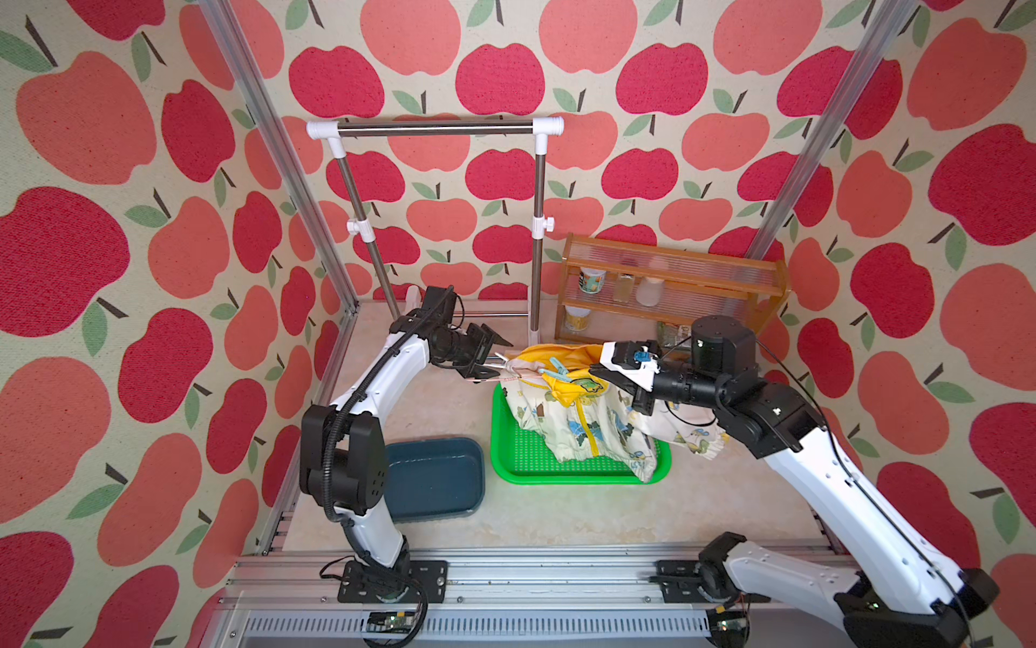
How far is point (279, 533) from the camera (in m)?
0.832
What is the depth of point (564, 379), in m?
0.680
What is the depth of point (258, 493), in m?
0.837
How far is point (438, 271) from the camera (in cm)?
118.3
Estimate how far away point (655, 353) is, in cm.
58.2
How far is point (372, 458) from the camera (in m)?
0.476
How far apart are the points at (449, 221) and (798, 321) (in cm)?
91.6
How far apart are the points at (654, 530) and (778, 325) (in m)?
0.605
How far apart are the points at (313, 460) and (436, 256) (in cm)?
77.2
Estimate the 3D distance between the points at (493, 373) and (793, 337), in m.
0.748
